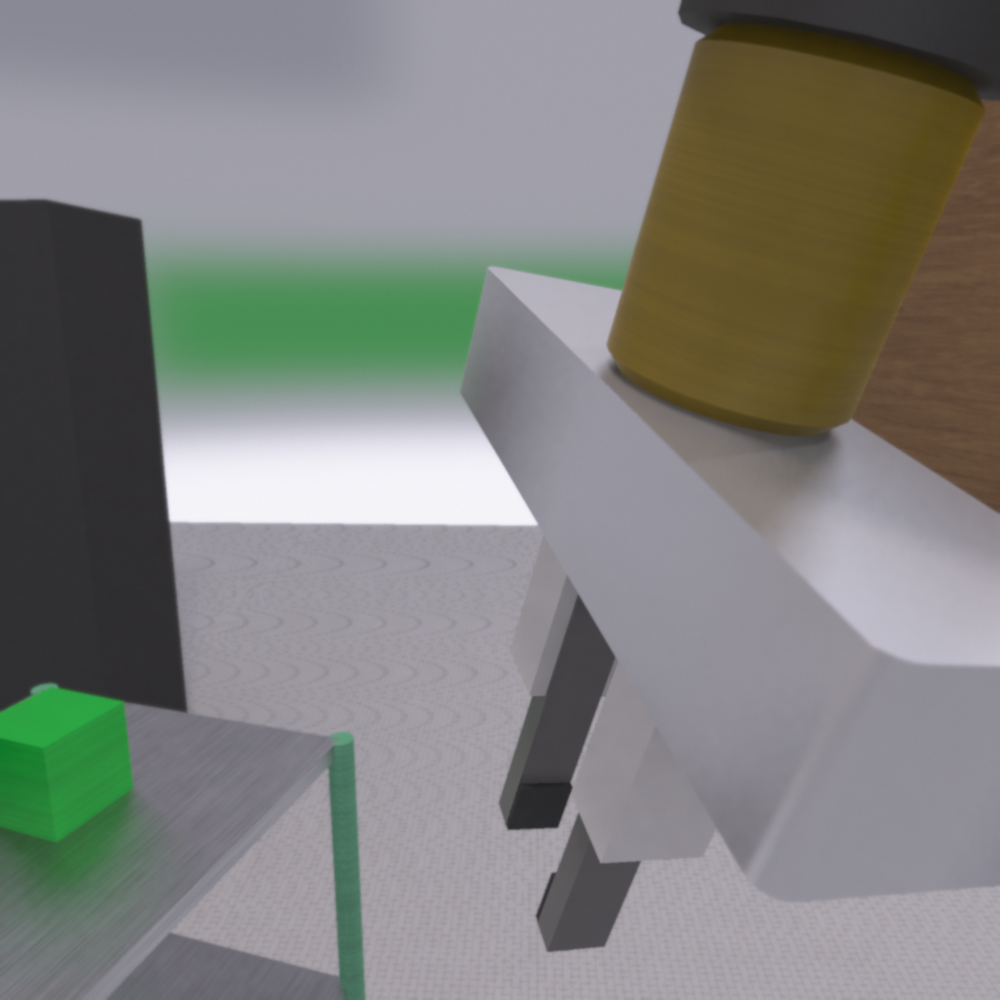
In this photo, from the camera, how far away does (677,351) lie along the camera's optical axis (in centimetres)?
13.4

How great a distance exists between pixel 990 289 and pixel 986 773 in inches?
188.59

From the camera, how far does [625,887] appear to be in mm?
182

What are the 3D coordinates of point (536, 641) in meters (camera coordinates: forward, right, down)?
(0.197, 0.009, 0.033)

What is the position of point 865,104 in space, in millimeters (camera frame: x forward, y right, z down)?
(114, 49, -53)

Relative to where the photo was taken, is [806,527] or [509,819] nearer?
[806,527]

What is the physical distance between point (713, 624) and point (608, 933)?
11.6 centimetres

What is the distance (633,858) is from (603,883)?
2.4cm

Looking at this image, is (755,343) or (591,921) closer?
(755,343)

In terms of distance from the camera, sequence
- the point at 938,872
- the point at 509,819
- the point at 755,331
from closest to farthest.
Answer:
the point at 938,872
the point at 755,331
the point at 509,819

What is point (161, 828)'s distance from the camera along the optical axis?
446mm

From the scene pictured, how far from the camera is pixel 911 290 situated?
4.512 meters

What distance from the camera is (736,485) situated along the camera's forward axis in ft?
0.366

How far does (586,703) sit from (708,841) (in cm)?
4.7

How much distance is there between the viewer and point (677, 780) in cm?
15.3

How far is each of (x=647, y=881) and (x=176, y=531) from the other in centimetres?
344.5

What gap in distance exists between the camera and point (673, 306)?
0.436 feet

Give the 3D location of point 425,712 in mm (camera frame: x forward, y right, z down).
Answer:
(2512, -221, 631)

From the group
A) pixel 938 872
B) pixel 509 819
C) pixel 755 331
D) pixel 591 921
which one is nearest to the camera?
pixel 938 872

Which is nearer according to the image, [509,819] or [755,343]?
[755,343]

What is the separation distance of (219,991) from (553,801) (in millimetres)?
482

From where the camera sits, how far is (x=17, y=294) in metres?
1.730

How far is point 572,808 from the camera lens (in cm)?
203.6
